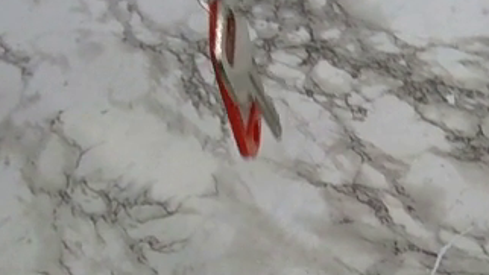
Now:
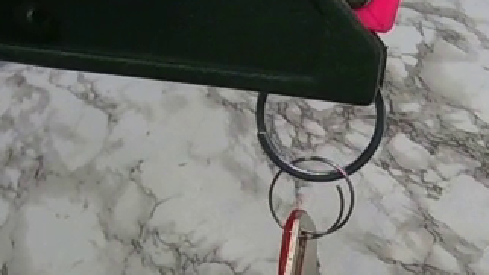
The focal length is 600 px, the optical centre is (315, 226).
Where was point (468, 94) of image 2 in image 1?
[387, 16]
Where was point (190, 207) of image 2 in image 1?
[116, 153]
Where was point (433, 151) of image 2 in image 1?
[356, 74]
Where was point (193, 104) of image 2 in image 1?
[110, 50]
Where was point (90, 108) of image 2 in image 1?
[1, 64]
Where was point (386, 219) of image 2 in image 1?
[314, 144]
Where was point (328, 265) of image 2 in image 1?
[260, 194]
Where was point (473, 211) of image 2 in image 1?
[398, 129]
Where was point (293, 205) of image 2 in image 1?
[221, 140]
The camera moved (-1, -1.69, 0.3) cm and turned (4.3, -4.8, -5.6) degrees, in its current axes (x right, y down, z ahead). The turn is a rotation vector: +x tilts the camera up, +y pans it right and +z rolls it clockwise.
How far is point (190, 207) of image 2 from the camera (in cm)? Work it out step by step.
Same point in image 1: (116, 153)
Lens distortion: small
Corrected for the turn = (116, 153) rotated by (-4.3, 4.8, 5.6) degrees = (177, 183)
Shift in y = 183 - 207 = -24 px
Pixels from centre = 183 - 226 = -43 px
Depth = (focal length · move down - pixels from centre · move ahead) / shift = (600 · (-1.69) - (-43) · 0.3) / (-24) = (-1014 - (-12.9)) / (-24) = -1001.1 / (-24) = 41.7 cm
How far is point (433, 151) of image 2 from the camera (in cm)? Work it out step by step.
Same point in image 1: (356, 74)
Lens distortion: small
Corrected for the turn = (356, 74) rotated by (-4.3, 4.8, 5.6) degrees = (418, 127)
Shift in y = 127 - 151 = -24 px
Pixels from centre = 127 - 226 = -99 px
Depth = (focal length · move down - pixels from centre · move ahead) / shift = (600 · (-1.69) - (-99) · 0.3) / (-24) = (-1014 - (-29.7)) / (-24) = -984.3 / (-24) = 41.0 cm
